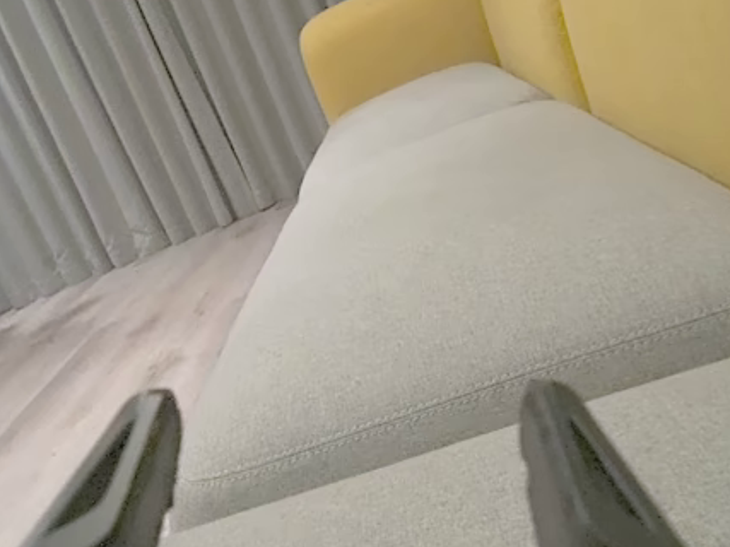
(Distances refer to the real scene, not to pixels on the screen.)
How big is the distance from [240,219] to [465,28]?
149.6cm

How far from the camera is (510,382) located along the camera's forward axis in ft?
1.986

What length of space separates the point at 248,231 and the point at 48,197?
1.041 metres

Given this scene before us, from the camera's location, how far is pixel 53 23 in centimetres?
358.1

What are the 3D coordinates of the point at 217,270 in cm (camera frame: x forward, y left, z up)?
(296.3, 51.6, 0.6)

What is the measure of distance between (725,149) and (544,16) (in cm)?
86.0

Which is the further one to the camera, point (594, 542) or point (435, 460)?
point (435, 460)

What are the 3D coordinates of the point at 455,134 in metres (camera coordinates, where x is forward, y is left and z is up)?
(1.467, -0.153, 0.234)

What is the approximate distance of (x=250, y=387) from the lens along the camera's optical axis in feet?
2.388

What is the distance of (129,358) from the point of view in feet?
7.737

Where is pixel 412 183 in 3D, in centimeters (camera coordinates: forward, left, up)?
(118.3, -6.6, 12.2)

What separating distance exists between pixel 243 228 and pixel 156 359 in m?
1.394

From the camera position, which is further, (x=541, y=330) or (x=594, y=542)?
(x=541, y=330)

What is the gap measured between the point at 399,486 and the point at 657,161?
0.604m

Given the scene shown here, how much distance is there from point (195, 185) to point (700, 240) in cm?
328.6

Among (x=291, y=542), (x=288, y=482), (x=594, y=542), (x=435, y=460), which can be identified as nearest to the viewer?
(x=594, y=542)

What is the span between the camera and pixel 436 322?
2.260 feet

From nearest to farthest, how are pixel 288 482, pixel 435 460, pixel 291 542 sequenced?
pixel 291 542
pixel 435 460
pixel 288 482

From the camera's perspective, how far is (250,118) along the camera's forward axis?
12.113ft

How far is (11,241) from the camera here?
12.641 feet

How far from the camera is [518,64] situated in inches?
83.15

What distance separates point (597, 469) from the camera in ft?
0.306
